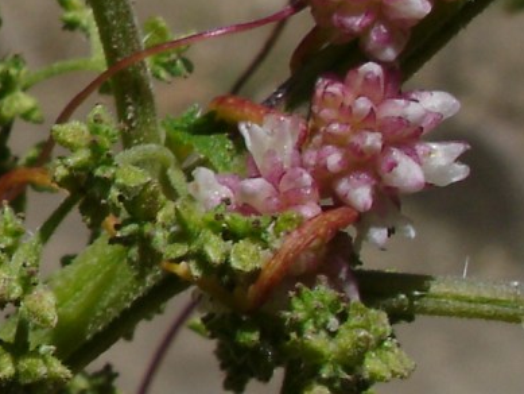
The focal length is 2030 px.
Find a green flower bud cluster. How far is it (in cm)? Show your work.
Location: (165, 199)
Edges: (54, 131), (264, 261)
Size in the image = √((264 − 54)² + (261 − 131)²) = 247 px
Actual size ≈ 1.5 cm
Distance from the camera = focal length × actual size / size in the image = 2030 × 1.5 / 247 = 12.3 cm
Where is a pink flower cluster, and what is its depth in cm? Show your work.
Location: (344, 154)
Edges: (190, 189), (457, 108)
Size in the image = √((457 − 190)² + (189 − 108)²) = 279 px
Actual size ≈ 1.8 cm
Distance from the camera = focal length × actual size / size in the image = 2030 × 1.8 / 279 = 13.1 cm
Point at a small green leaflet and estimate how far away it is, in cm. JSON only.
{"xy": [200, 139], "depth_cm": 13.1}
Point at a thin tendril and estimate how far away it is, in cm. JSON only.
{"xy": [159, 50], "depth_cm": 13.2}
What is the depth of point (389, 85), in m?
0.13
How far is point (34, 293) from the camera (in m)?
0.12
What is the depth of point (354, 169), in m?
0.13
